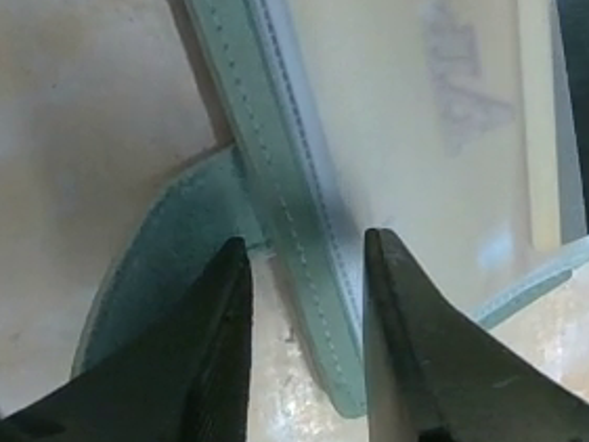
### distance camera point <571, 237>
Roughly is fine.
179 mm

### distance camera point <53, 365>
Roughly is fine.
148 mm

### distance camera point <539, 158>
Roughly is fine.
167 mm

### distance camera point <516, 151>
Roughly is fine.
165 mm

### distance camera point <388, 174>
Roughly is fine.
155 mm

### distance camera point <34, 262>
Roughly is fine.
139 mm

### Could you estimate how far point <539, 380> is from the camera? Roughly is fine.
89 mm

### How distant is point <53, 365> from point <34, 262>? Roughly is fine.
19 mm

